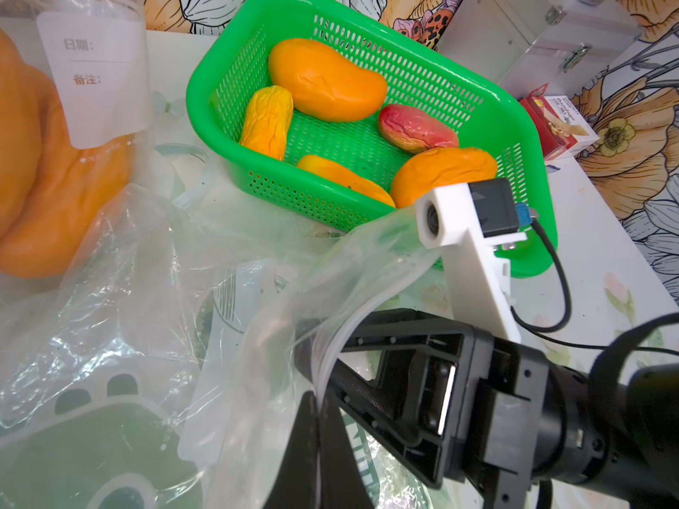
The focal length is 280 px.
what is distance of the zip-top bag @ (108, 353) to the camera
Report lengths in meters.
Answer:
about 0.221 m
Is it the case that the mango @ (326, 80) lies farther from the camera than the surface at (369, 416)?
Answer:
yes
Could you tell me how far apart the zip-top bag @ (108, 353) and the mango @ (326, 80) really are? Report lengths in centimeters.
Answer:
about 34.2 cm
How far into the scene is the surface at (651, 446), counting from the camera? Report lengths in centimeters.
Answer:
about 13.8 cm
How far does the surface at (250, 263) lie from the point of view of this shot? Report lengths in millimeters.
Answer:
about 289 mm
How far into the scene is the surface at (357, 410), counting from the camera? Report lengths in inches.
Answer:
about 5.9 in
